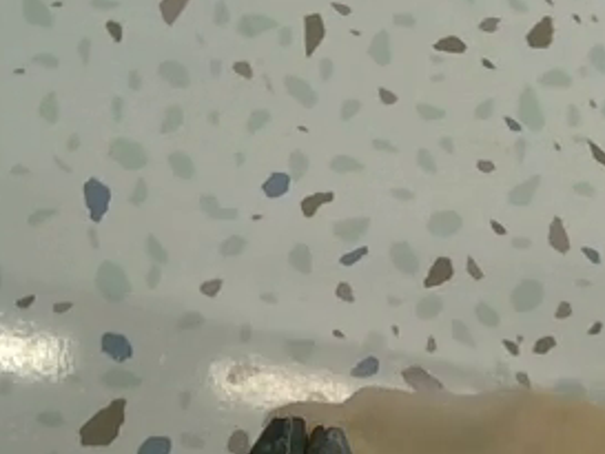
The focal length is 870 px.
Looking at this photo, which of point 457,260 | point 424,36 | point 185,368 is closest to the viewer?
point 185,368

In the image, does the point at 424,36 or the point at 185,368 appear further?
the point at 424,36

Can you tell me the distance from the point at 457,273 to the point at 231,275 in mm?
118

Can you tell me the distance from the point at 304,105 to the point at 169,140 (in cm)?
7.4

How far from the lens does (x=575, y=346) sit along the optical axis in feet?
1.474

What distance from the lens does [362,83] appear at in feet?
1.558

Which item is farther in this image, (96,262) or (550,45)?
(550,45)

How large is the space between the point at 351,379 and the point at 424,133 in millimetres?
142

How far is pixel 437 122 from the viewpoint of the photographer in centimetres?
47.6

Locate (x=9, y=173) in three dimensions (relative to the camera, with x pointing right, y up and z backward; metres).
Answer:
(-0.139, 0.025, -0.425)

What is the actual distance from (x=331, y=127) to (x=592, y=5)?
18.7cm

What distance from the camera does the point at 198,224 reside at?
1.421ft

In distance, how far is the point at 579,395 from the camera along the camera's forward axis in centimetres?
44.0

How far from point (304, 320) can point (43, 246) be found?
0.129m

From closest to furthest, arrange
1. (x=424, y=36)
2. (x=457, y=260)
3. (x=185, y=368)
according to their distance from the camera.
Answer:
(x=185, y=368), (x=457, y=260), (x=424, y=36)

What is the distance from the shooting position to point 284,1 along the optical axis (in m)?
0.482

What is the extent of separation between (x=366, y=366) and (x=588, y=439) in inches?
4.42

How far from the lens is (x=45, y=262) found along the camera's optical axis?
0.414m

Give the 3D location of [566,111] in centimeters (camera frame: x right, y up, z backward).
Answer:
(15.1, 6.6, -49.4)

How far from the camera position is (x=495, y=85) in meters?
0.491

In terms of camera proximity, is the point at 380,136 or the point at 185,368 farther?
the point at 380,136

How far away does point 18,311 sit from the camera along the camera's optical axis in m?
0.405

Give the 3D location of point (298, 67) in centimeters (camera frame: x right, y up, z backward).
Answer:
(-0.2, 8.4, -47.1)
